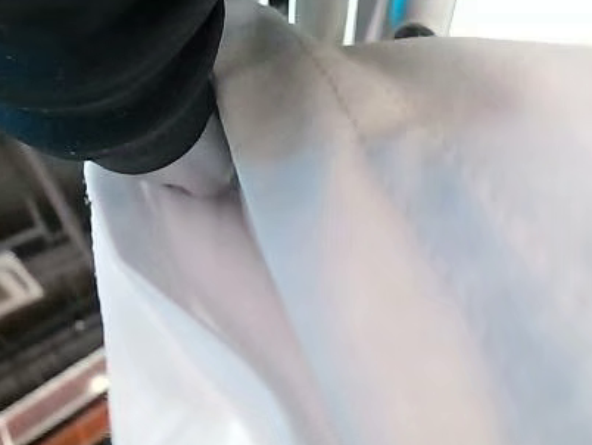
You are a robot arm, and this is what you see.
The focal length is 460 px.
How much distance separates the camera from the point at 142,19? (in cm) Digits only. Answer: 5.7
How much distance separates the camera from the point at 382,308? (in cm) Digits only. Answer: 10.2
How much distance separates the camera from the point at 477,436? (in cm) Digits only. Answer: 10.6
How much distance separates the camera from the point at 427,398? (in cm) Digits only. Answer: 10.1
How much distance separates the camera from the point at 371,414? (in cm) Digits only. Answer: 9.7
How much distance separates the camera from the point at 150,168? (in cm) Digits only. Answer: 8.6
